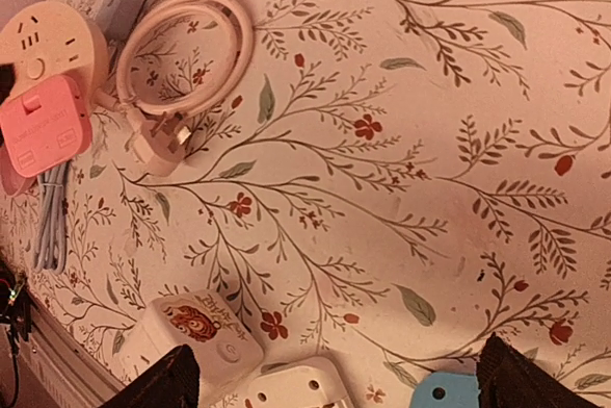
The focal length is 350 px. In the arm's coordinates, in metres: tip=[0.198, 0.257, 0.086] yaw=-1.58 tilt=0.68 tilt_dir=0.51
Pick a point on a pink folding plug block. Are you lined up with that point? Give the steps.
Pink folding plug block: at (45, 124)
Where the gripper would land if lowered vertically: (398, 310)
Gap right in the image ≈ -0.195 m
Gap up in the image ≈ 0.105 m
Image right, in the arm's axes = (cos(yaw), sin(yaw)) = (cos(-1.58), sin(-1.58)) = (-0.009, -1.000)
Image up, in the arm's axes = (-sin(yaw), cos(yaw)) = (1.000, -0.009)
Move = gap right * image right + gap up * image up = -0.195 * (-0.009, -1.000) + 0.105 * (1.000, -0.009) = (0.107, 0.194) m
Target = tip + move = (0.198, 0.257) + (0.107, 0.194) = (0.305, 0.451) m
Length of the move = sqrt(0.107^2 + 0.194^2) = 0.222 m
Lined up (within 0.02 m)? 0.222 >= 0.02, so no
